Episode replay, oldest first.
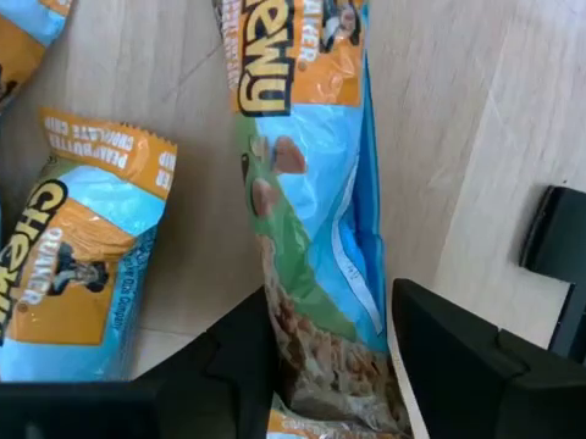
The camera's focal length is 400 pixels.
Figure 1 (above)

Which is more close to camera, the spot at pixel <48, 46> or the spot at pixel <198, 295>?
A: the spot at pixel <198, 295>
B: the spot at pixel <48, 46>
B
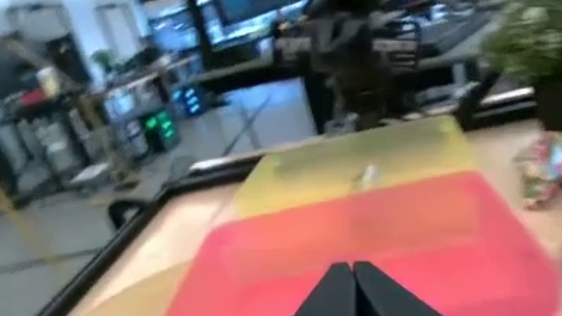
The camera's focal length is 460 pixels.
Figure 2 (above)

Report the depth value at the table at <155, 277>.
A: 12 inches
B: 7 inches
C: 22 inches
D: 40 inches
C
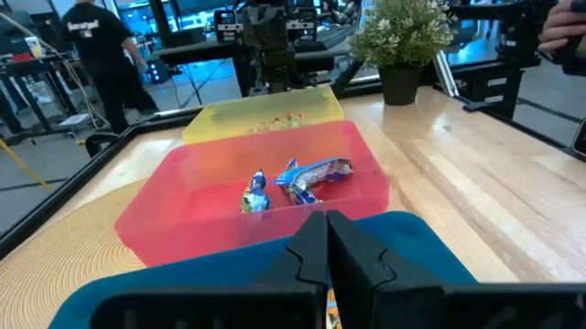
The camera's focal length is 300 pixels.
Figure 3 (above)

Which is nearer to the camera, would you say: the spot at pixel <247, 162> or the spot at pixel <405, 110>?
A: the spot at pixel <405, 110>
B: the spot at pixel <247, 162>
B
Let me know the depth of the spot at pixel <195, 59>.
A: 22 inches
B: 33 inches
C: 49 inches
C
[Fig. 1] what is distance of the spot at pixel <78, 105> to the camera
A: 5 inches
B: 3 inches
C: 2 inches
B
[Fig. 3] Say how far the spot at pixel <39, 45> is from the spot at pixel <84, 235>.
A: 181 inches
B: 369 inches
A
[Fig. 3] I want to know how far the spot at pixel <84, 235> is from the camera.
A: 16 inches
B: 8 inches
A
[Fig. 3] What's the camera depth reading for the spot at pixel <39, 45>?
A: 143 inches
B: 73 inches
A
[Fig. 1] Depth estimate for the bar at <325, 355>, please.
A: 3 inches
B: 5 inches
A
